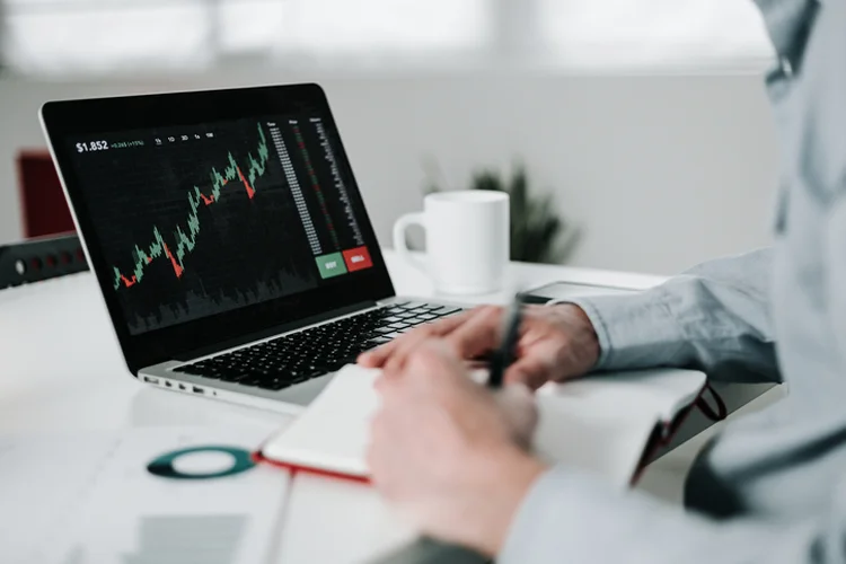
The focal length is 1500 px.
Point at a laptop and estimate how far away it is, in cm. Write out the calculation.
Pixel: (227, 240)
Endpoints: (51, 102), (355, 355)
Size in pixels = √((355 − 51)² + (355 − 102)²) = 396 px
True size ≈ 29.5 cm
Depth = focal length × true size ÷ size in pixels = 1500 × 29.5 ÷ 396 = 111.7 cm
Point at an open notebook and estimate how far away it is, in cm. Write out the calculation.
Pixel: (562, 430)
Endpoints: (267, 440), (697, 396)
Size in pixels = √((697 − 267)² + (440 − 396)²) = 432 px
True size ≈ 25.4 cm
Depth = focal length × true size ÷ size in pixels = 1500 × 25.4 ÷ 432 = 88.2 cm
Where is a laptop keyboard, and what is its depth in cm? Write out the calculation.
Pixel: (316, 347)
Endpoints: (174, 370), (458, 309)
Size in pixels = √((458 − 174)² + (370 − 309)²) = 290 px
True size ≈ 20.6 cm
Depth = focal length × true size ÷ size in pixels = 1500 × 20.6 ÷ 290 = 106.6 cm
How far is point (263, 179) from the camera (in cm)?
117.6
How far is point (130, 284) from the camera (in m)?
1.055
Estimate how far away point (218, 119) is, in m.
1.163
